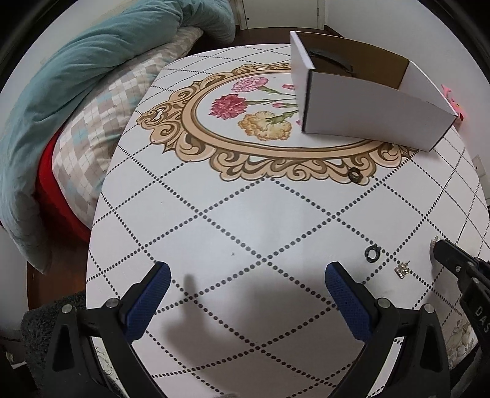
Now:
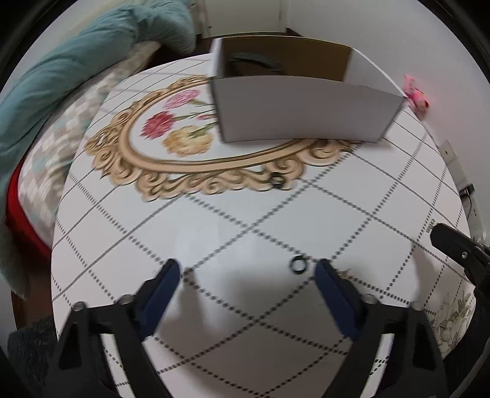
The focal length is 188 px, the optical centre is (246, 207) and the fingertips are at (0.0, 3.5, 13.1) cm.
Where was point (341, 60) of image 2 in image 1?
[400, 70]
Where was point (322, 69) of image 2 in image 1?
[384, 76]
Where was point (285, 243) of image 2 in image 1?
[362, 234]
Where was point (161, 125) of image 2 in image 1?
[232, 106]
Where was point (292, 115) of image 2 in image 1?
[370, 117]
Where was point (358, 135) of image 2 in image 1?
[415, 143]
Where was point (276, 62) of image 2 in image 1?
[350, 65]
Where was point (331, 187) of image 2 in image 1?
[395, 187]
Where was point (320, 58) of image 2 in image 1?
[383, 66]
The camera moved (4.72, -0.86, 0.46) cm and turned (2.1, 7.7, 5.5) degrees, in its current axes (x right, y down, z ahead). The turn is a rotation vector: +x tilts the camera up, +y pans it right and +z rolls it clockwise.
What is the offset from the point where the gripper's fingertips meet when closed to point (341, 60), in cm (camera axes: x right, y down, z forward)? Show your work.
Same point in image 1: (400, 70)
Lens distortion: too large to triangulate
Depth ≈ 16.9 cm
Right of the camera ≈ 12.7 cm
Down from the camera ≈ -19.8 cm
From the fingertips = (right, down, depth) - fingertips = (12.7, -19.8, 16.9) - (0.0, 3.5, 13.1) = (12.7, -23.3, 3.8) cm
Is that point where the fingertips would close? no
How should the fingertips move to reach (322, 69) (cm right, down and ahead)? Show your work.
Same point in image 1: (384, 76)
Lens distortion: too large to triangulate
Depth ≈ 18.7 cm
Right of the camera ≈ 10.2 cm
Down from the camera ≈ -18.8 cm
From the fingertips = (right, down, depth) - fingertips = (10.2, -18.8, 18.7) - (0.0, 3.5, 13.1) = (10.2, -22.3, 5.6) cm
Is that point where the fingertips would close? no
